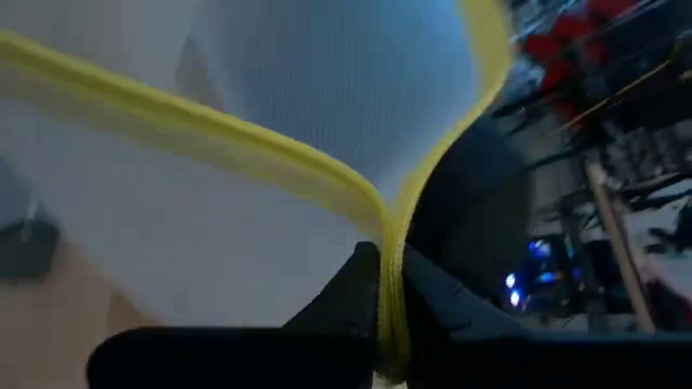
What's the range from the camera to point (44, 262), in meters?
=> Approx. 0.221m
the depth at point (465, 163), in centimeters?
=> Approx. 36.4cm
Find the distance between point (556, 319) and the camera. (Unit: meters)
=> Approx. 2.267m
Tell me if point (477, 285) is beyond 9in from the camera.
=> Yes
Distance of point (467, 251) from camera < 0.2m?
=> No
